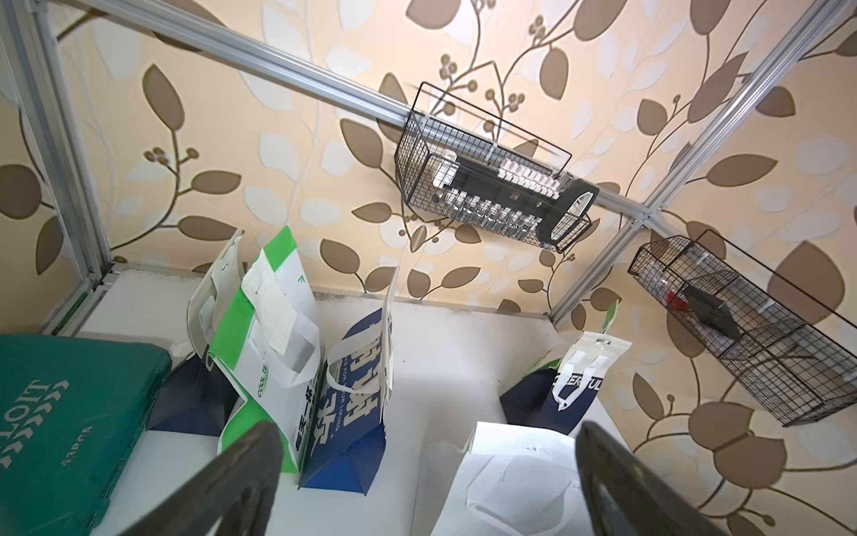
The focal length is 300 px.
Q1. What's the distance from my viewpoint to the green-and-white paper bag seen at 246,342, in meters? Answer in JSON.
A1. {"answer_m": 0.314}

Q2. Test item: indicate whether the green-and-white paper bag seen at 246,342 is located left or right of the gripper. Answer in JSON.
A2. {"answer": "left"}

